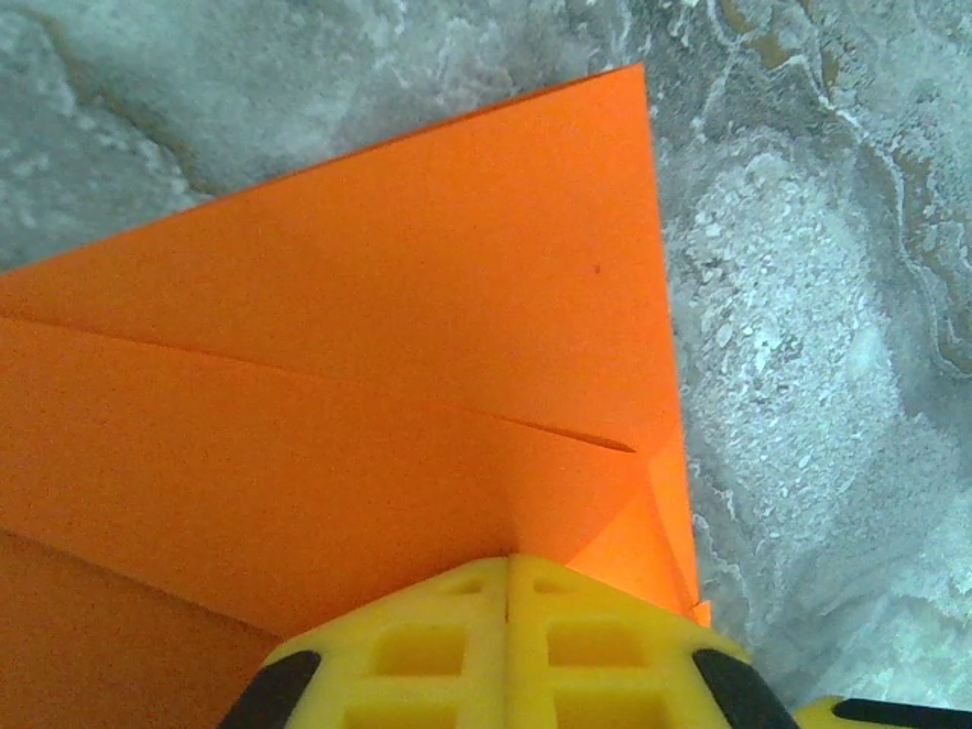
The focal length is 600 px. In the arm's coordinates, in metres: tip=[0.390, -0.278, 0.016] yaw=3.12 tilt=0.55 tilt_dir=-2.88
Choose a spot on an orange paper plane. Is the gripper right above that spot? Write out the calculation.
Orange paper plane: at (353, 378)
Going straight down, the gripper lands at: (501, 589)
Offset right in the picture ≈ -0.021 m
Offset up in the picture ≈ 0.039 m
Picture right, in the arm's axes = (cos(yaw), sin(yaw)) = (cos(3.12), sin(3.12)) = (-1.000, 0.022)
Picture up, in the arm's axes = (-sin(yaw), cos(yaw)) = (-0.022, -1.000)
Move = offset right * picture right + offset up * picture up = -0.021 * (-1.000, 0.022) + 0.039 * (-0.022, -1.000) = (0.020, -0.039) m
Target = tip + move = (0.390, -0.278) + (0.020, -0.039) = (0.410, -0.317) m
Length of the move = sqrt(0.020^2 + (-0.039)^2) = 0.044 m
Lined up (within 0.02 m)? 0.044 >= 0.02, so no
